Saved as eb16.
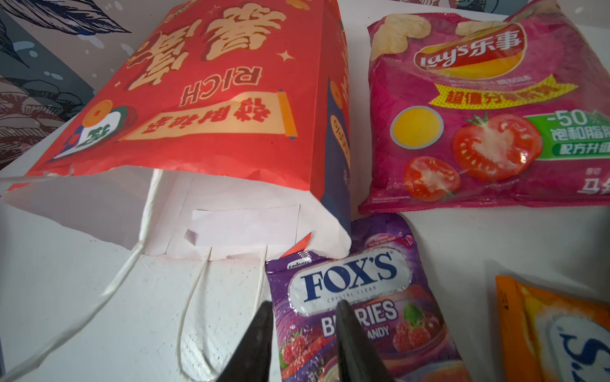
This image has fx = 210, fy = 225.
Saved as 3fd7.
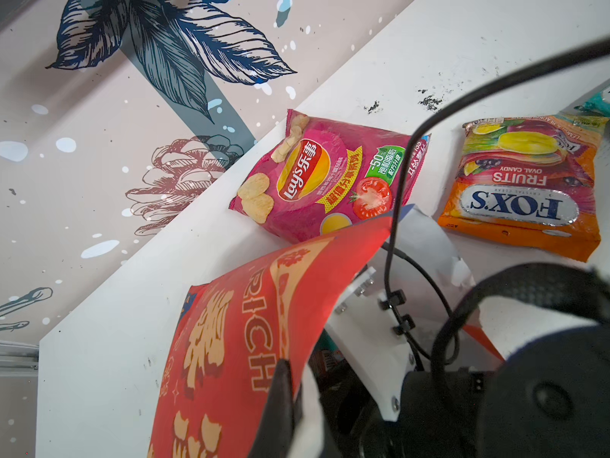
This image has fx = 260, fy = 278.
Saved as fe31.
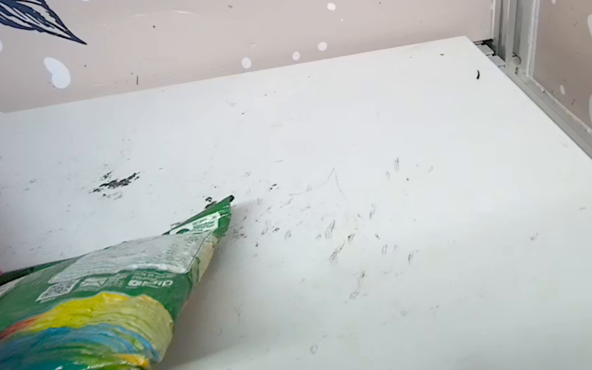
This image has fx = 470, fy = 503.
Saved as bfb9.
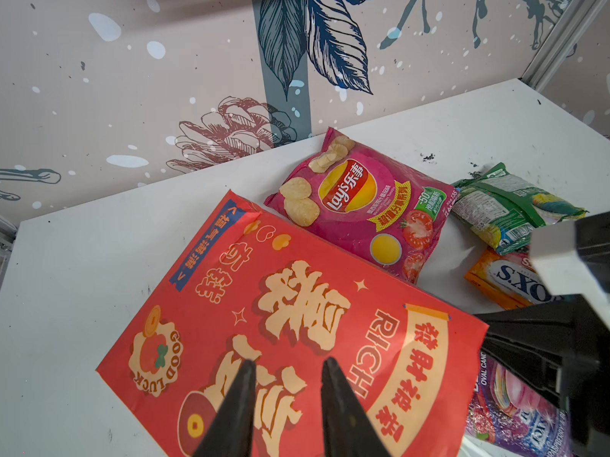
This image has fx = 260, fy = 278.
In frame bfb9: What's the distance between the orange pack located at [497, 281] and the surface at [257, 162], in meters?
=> 0.428 metres.
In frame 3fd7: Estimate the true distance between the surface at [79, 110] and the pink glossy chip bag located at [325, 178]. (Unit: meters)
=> 0.368 metres.
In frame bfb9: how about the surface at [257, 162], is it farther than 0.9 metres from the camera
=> No.
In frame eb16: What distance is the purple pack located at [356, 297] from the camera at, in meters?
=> 0.155 metres.
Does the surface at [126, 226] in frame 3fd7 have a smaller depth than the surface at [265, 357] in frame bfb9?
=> No.
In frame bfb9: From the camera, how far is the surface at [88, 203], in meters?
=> 0.472 metres.
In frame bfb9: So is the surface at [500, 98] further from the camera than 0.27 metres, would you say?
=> Yes.
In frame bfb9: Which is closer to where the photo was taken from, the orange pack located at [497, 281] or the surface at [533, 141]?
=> The orange pack located at [497, 281].
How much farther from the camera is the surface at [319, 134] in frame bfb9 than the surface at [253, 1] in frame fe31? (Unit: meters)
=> 0.102 metres.
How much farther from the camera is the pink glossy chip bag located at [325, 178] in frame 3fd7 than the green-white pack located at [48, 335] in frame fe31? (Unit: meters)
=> 0.154 metres.
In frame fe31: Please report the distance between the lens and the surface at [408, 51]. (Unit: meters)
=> 0.471 metres.
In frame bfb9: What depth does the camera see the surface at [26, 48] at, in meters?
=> 0.300 metres.
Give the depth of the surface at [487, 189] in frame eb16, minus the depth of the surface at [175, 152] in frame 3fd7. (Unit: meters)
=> -0.303 metres.
